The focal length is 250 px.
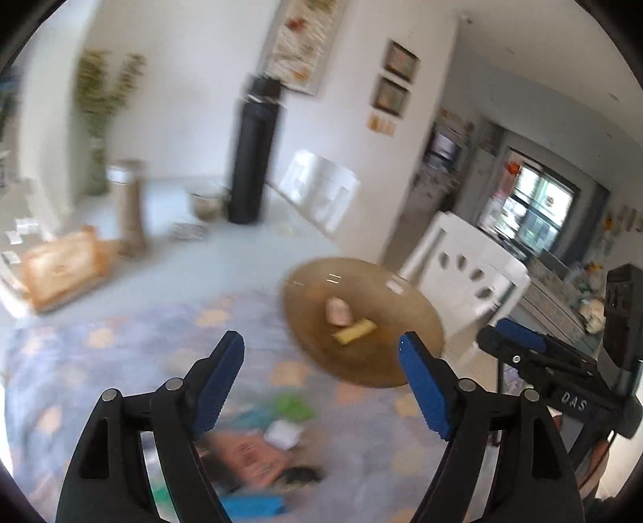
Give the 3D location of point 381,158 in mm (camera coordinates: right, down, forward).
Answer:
(385, -668, 1361)

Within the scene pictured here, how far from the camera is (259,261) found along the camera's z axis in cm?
51.6

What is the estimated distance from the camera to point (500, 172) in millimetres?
4064

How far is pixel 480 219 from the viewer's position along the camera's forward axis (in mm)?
4618

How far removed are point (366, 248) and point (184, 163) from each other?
1.382 m

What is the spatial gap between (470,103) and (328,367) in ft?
16.921

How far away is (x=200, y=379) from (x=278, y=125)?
1.880 feet

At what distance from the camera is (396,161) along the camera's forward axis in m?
1.436

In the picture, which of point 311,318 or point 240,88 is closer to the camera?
point 311,318

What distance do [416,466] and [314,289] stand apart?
0.329m

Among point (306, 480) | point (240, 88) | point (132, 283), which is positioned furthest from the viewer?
point (240, 88)

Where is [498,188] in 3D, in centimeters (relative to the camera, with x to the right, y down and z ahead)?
(401.1, -178.3, 422.1)

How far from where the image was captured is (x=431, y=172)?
3.800 meters

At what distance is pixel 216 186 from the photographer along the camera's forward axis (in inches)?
24.10

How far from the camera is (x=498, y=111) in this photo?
301.2 centimetres

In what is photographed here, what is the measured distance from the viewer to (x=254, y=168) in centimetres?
54.2

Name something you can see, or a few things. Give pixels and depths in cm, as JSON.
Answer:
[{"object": "green scrap", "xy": [291, 404], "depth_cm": 27.3}]

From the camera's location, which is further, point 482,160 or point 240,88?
point 482,160
